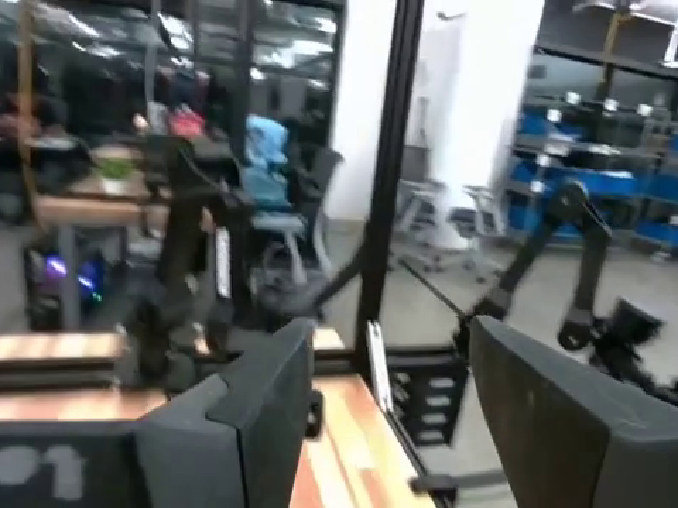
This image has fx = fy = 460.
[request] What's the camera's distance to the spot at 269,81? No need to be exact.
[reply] roughly 4.72 metres
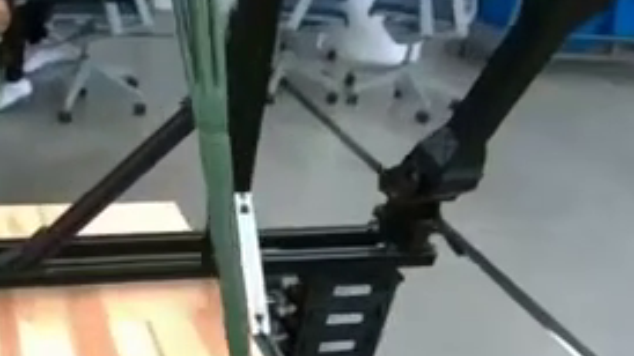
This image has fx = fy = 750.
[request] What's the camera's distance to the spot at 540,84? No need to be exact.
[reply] roughly 5.38 metres
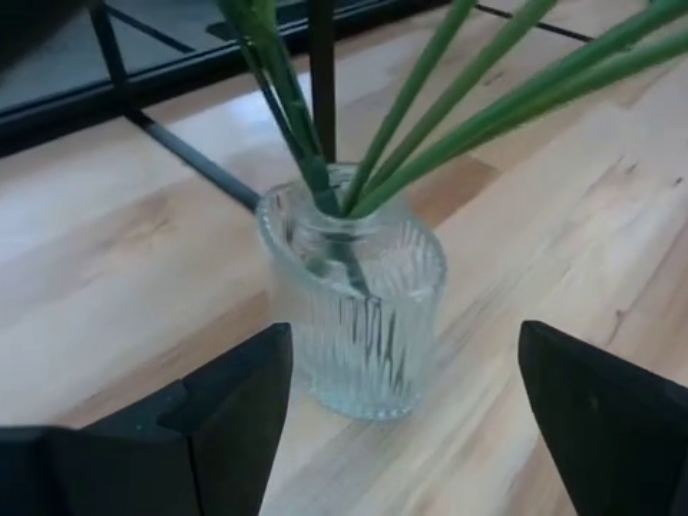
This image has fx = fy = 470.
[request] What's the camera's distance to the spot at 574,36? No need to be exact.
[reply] roughly 0.48 metres
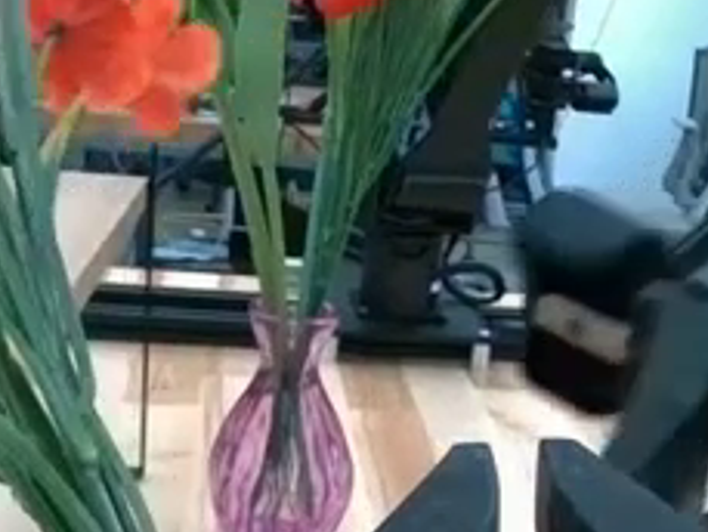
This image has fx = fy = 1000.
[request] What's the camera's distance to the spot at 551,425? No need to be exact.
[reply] roughly 0.62 metres
